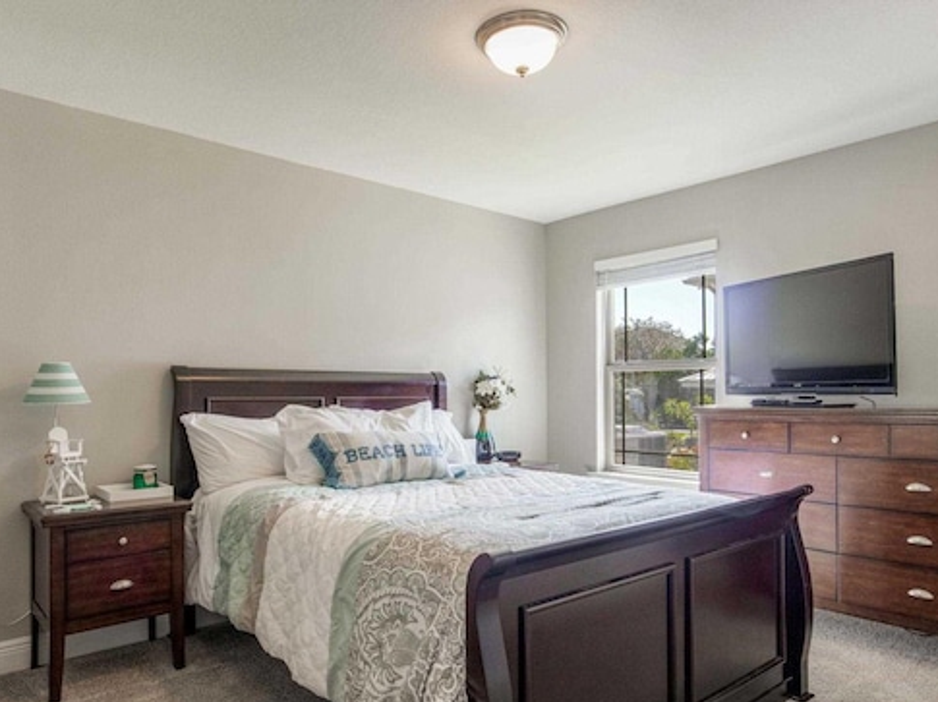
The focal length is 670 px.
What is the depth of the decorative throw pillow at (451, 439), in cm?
383.0
